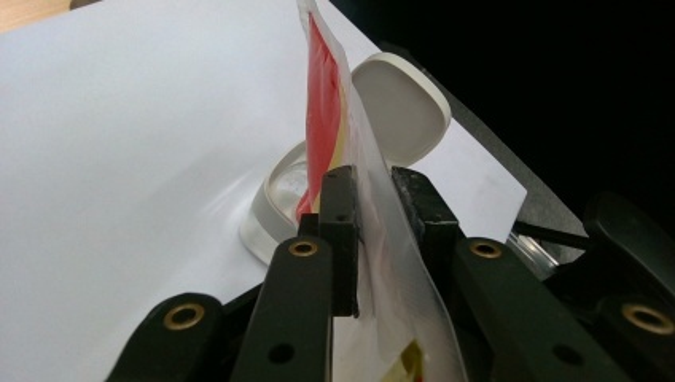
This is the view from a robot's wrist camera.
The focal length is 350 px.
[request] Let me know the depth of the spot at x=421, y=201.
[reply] ~9.2 cm.
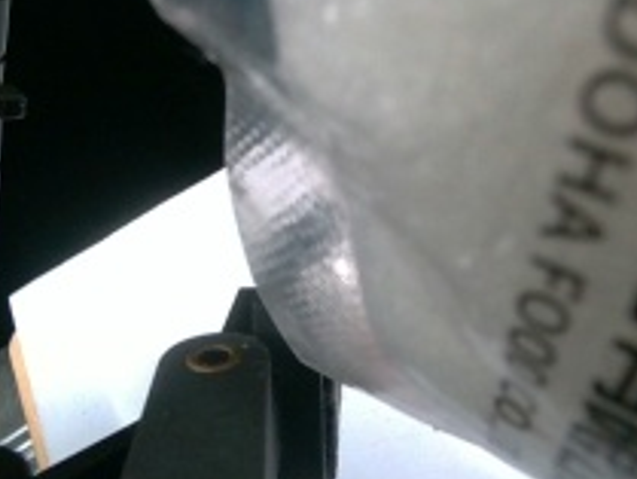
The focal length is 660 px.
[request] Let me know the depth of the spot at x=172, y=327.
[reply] ~34.0 cm.
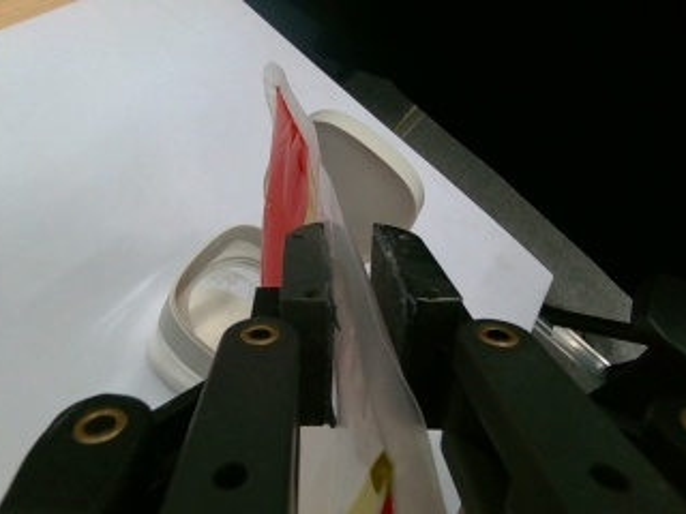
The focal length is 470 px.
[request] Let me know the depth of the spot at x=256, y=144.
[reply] ~40.3 cm.
